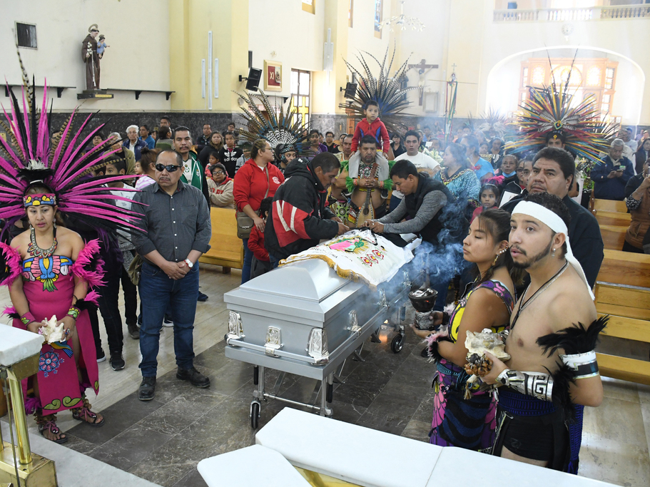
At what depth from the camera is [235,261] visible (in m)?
6.86

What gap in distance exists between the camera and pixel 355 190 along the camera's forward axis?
18.1 feet

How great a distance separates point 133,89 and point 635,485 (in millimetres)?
12875

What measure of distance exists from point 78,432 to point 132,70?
37.4ft

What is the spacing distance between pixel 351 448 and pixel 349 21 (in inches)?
784

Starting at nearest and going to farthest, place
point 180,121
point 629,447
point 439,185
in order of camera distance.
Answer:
point 629,447 < point 439,185 < point 180,121

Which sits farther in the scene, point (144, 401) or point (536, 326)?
point (144, 401)

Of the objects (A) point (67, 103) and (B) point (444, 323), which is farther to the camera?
(A) point (67, 103)

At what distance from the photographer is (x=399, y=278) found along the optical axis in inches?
187

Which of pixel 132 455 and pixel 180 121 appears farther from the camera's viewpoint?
pixel 180 121

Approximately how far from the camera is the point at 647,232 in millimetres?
5889

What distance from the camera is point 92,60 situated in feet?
37.1

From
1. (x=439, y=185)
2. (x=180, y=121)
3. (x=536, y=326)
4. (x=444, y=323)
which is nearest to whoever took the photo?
(x=536, y=326)

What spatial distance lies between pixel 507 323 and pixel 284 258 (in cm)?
231

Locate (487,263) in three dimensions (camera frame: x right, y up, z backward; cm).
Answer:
(76, -9, -247)

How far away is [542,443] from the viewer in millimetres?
2152

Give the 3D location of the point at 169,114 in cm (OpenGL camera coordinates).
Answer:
(-426, 354, -1421)

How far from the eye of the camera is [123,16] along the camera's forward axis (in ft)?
40.2

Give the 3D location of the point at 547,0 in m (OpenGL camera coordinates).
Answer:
(9.20, 10.06, -21.91)

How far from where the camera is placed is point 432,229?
4.95 m

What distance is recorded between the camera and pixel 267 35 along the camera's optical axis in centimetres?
1518

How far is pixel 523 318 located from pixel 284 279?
174 centimetres

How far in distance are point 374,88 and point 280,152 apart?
2184mm
